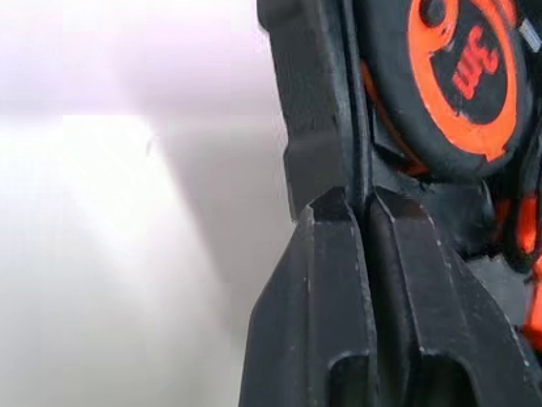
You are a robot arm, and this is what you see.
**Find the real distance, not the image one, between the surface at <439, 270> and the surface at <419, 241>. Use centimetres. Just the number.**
0.6

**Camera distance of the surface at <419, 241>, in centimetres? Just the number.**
7.2

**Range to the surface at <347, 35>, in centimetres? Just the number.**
9.4

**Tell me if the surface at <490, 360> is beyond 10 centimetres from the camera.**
no

